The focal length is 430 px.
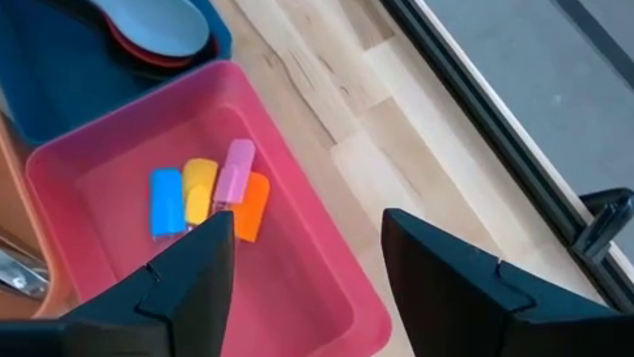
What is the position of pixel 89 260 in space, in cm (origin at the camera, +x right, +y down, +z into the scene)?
(-19.1, 6.9, 34.3)

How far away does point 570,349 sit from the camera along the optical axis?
54 mm

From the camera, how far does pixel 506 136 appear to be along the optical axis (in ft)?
1.377

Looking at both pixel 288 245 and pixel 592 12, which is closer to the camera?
pixel 288 245

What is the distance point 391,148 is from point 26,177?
0.311 m

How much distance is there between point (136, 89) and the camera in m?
0.395

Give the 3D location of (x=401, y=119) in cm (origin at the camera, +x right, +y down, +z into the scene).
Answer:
(8.2, -5.8, 42.3)

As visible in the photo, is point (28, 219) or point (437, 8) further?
point (437, 8)

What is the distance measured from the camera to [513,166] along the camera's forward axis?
1.363ft

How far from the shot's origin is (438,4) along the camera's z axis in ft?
4.838

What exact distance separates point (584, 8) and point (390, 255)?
1.832 meters

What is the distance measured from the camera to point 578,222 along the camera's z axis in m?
0.403

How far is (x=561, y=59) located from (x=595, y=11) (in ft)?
0.862

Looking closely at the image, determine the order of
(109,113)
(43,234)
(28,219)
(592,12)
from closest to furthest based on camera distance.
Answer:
(43,234) < (109,113) < (28,219) < (592,12)

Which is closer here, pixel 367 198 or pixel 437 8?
pixel 367 198

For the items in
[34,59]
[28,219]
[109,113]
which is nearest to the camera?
[109,113]

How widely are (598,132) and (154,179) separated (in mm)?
1490

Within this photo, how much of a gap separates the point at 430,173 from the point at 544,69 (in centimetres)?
128.4

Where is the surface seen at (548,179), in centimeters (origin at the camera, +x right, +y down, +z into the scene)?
(21.0, 0.1, 40.8)

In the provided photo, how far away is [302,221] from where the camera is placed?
38.6cm

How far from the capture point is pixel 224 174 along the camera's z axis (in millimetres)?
376

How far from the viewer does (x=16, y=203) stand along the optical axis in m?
0.351

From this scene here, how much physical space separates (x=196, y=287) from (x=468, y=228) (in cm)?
37.3
